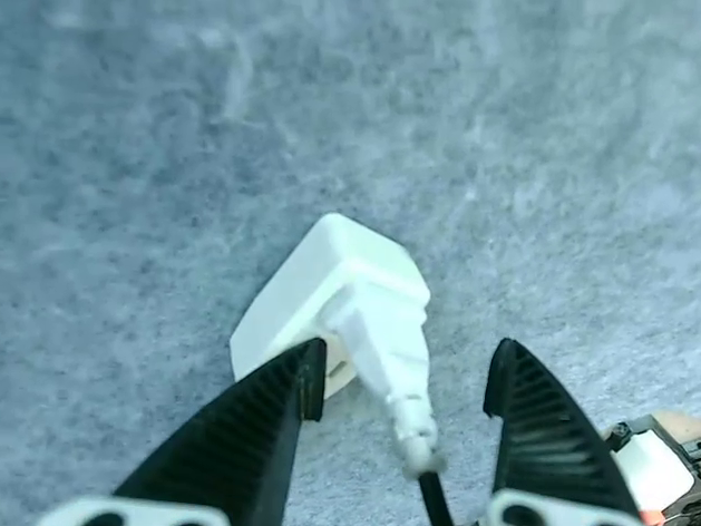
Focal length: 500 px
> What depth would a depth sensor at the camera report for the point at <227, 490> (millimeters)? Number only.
81
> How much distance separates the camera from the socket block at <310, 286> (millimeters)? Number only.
116
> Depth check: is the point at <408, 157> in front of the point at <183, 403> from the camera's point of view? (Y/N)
Y
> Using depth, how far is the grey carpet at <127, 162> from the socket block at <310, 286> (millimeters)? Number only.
46
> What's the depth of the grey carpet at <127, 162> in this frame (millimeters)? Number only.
100
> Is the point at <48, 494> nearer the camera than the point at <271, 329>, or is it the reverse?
point at <271, 329>
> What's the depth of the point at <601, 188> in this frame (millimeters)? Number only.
130
